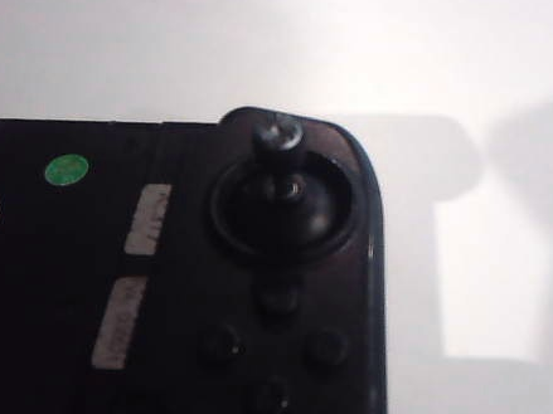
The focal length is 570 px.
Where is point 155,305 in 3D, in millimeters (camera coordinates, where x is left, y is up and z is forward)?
(22, -18, 104)

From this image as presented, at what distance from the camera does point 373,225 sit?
10.7 cm

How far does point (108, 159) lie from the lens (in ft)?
0.46

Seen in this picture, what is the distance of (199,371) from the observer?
0.307 feet

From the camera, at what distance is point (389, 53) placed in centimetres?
20.4

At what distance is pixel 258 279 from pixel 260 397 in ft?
0.07

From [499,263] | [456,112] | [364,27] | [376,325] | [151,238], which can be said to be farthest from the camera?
[364,27]

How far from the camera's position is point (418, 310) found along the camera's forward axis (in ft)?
0.47

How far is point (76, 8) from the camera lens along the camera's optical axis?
8.96 inches

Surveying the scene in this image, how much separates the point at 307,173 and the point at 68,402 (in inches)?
2.37

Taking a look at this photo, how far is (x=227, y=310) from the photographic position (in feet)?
0.33

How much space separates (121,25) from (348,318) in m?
0.17

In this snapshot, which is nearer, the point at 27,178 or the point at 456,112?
the point at 27,178

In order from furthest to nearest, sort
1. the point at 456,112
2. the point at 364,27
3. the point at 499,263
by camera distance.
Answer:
the point at 364,27
the point at 456,112
the point at 499,263

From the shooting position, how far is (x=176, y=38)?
214 millimetres

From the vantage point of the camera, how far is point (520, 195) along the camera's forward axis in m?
0.16

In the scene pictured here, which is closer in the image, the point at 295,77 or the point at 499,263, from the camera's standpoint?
the point at 499,263

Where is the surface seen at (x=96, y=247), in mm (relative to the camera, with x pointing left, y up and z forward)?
(37, -9, 122)

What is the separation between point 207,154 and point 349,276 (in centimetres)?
4.5

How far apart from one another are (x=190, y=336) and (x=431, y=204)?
0.09 m

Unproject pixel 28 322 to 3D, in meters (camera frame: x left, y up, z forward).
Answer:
(0.047, -0.022, 0.113)

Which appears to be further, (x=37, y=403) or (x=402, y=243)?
(x=402, y=243)
